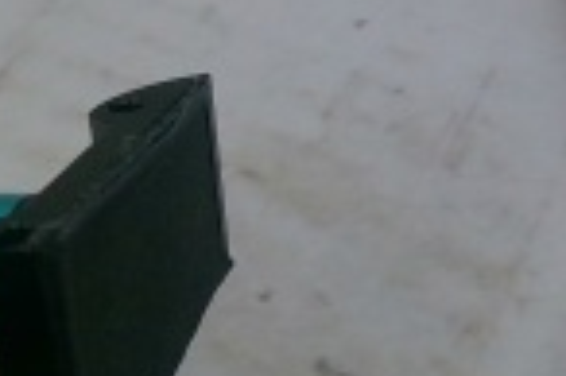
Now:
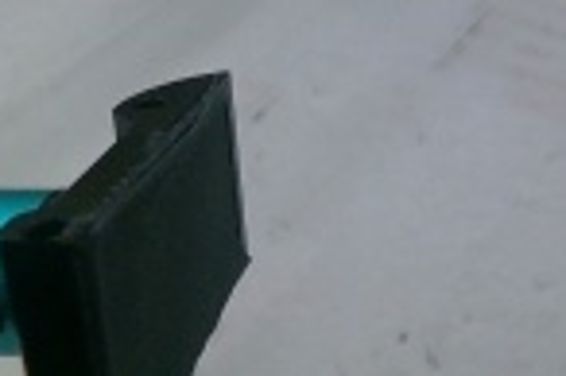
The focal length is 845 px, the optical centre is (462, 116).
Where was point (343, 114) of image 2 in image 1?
out of view
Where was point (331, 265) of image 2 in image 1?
out of view
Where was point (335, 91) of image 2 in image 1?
out of view
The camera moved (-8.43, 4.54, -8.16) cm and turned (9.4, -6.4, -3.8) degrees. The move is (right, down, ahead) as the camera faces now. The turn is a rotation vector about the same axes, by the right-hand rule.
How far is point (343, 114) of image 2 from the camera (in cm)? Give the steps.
Same point in image 1: out of view, so can't triangulate
Depth by eye ≈ 24.6 cm
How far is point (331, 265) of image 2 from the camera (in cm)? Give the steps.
Same point in image 1: out of view, so can't triangulate
Depth by eye ≈ 21.1 cm
